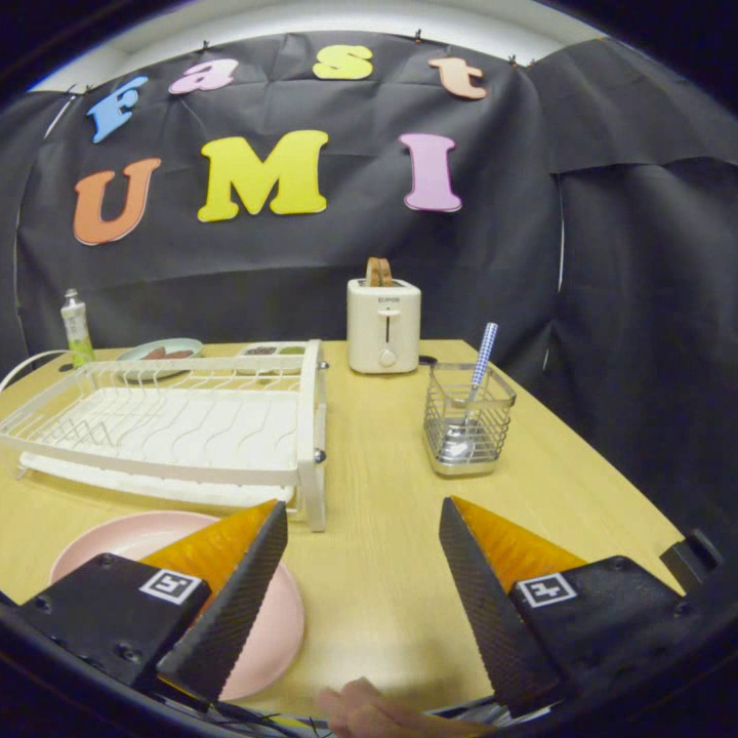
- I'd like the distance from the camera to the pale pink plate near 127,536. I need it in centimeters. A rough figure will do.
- 17cm.
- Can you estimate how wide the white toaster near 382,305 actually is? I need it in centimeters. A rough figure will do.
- 12cm.
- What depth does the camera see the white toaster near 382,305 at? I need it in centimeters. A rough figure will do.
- 52cm.
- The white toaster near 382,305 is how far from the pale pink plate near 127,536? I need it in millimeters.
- 488mm.
